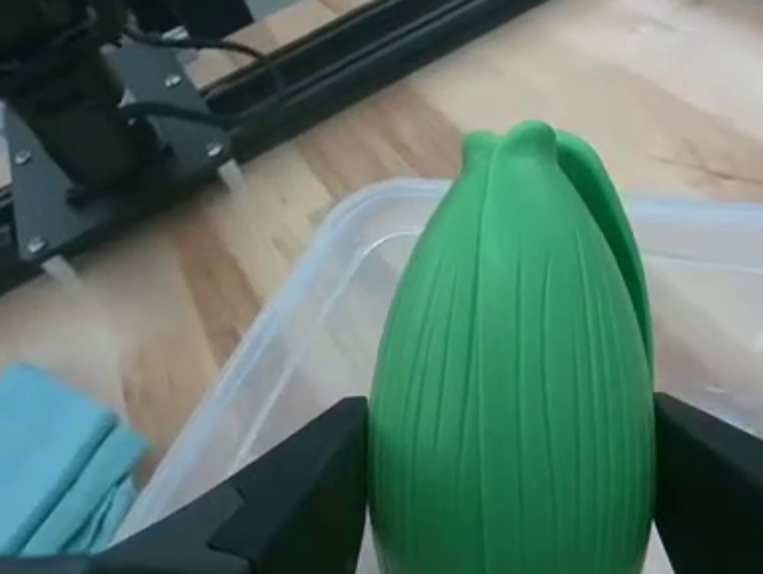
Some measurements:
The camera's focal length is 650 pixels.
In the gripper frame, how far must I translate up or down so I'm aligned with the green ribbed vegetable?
19 mm up
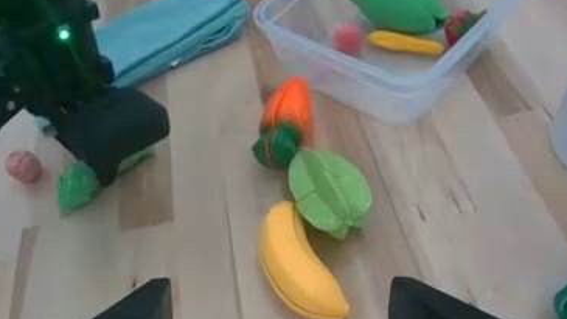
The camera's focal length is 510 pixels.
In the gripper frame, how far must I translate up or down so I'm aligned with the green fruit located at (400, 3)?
69 mm up
